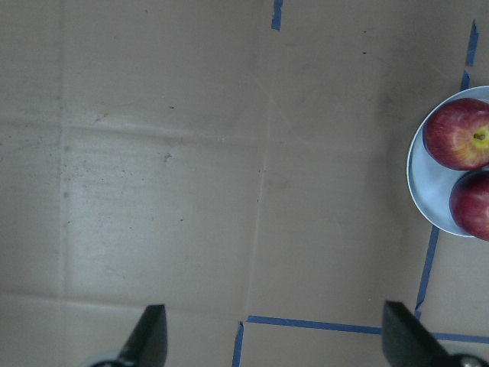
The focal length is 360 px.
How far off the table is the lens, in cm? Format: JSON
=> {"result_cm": 44.3}
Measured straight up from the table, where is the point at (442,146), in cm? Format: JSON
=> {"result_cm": 5.6}
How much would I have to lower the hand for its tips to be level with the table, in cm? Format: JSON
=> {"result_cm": 29.5}
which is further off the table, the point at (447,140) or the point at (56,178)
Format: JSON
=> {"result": "point at (447,140)"}
